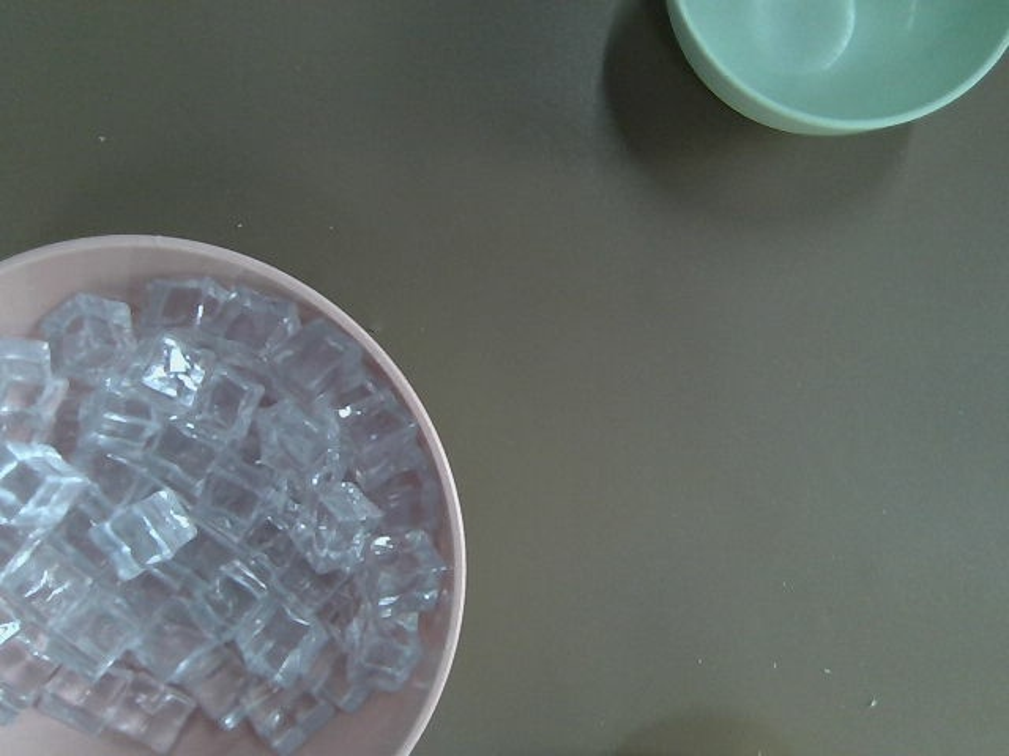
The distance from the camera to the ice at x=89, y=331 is 24.9 cm.
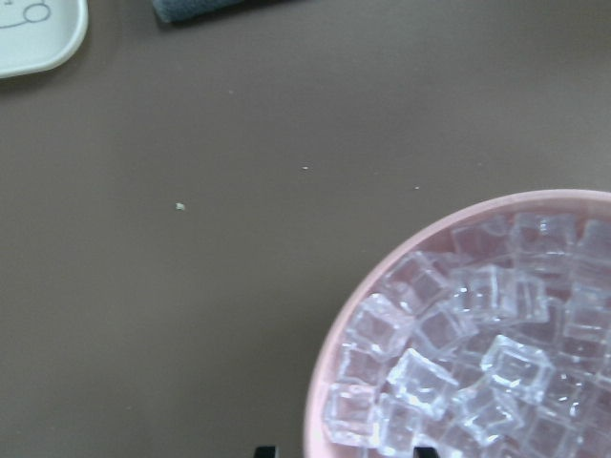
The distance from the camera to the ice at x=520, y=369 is 21.7 cm.
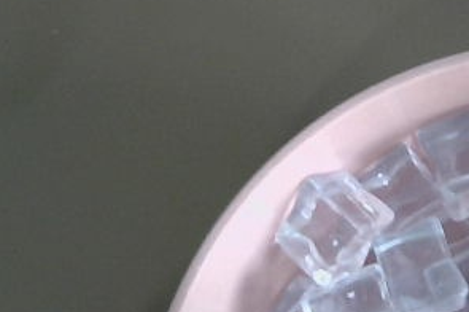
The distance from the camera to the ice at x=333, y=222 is 20.2 cm.
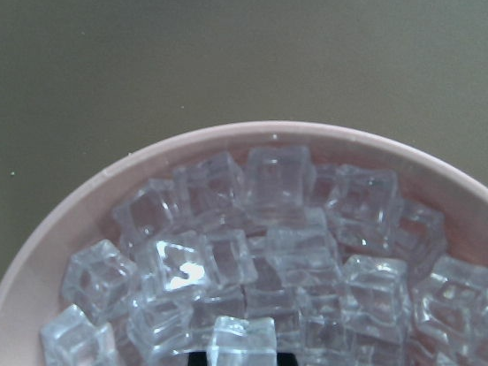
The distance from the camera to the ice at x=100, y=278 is 16.1 cm.
